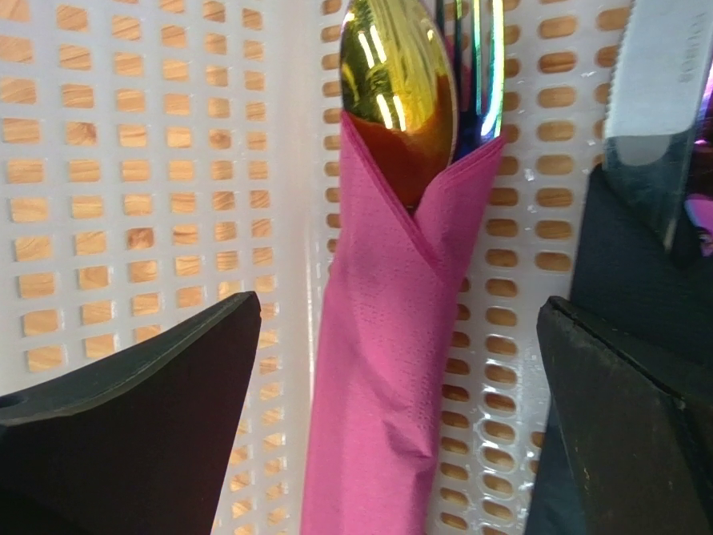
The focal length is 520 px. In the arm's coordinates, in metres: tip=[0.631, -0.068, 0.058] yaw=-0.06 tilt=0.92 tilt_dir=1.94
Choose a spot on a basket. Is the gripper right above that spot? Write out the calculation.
Basket: pixel (110, 141)
Spot straight below the gripper: (397, 305)
Offset right in the picture ≈ -0.079 m
Offset up in the picture ≈ 0.049 m
Picture right, in the arm's axes = (cos(yaw), sin(yaw)) = (cos(-0.06), sin(-0.06)) = (0.998, -0.060)
Picture up, in the arm's axes = (-sin(yaw), cos(yaw)) = (0.060, 0.998)
Move = offset right × picture right + offset up × picture up = -0.079 × (0.998, -0.060) + 0.049 × (0.060, 0.998) = (-0.076, 0.054) m
New position = tip + move = (0.631, -0.068) + (-0.076, 0.054) = (0.555, -0.014) m
Distance to move = √((-0.076)² + 0.054²) = 0.093 m
Lined up (within 0.02 m)? 0.093 ≥ 0.02, so no
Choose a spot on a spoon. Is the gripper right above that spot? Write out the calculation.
Spoon: pixel (397, 80)
Spot straight below the gripper: (397, 305)
Offset right in the picture ≈ -0.001 m
Offset up in the picture ≈ 0.065 m
Picture right, in the arm's axes = (cos(yaw), sin(yaw)) = (cos(-0.06), sin(-0.06)) = (0.998, -0.060)
Picture up, in the arm's axes = (-sin(yaw), cos(yaw)) = (0.060, 0.998)
Move = offset right × picture right + offset up × picture up = -0.001 × (0.998, -0.060) + 0.065 × (0.060, 0.998) = (0.003, 0.065) m
New position = tip + move = (0.631, -0.068) + (0.003, 0.065) = (0.634, -0.003) m
Distance to move = √(0.003² + 0.065²) = 0.065 m
Lined up (within 0.02 m)? 0.065 ≥ 0.02, so no
